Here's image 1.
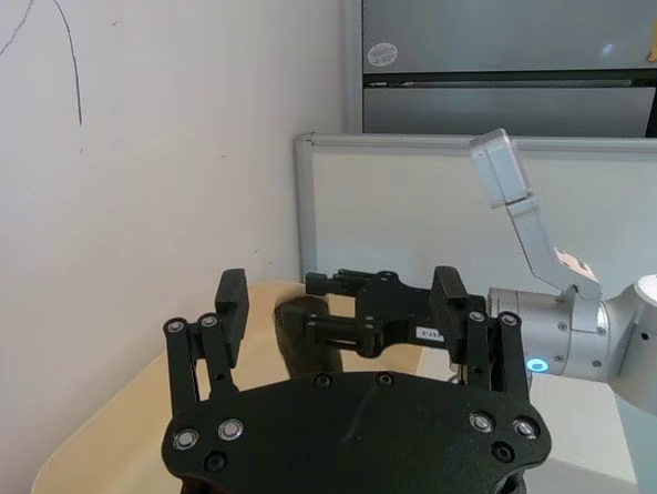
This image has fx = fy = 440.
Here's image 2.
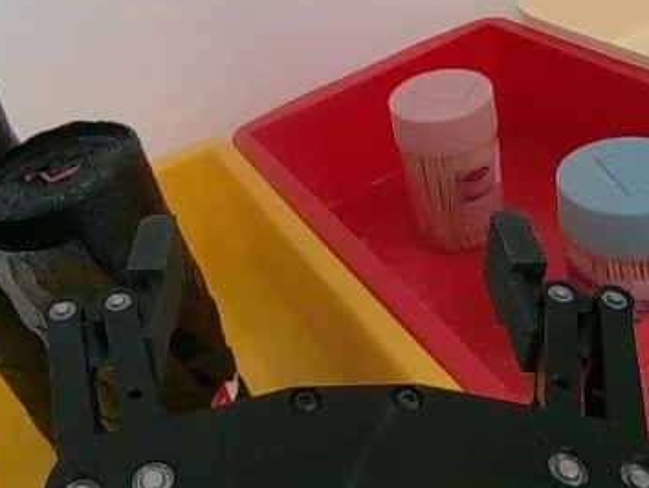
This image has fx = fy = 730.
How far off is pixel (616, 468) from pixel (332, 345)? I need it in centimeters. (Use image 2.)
Roughly 19.6 centimetres.

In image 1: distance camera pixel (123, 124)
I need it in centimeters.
Roughly 43.5 centimetres.

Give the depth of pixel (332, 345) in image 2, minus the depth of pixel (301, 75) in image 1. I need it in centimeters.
-49.2 centimetres.

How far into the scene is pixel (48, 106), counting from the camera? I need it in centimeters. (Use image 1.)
Roughly 35.8 centimetres.

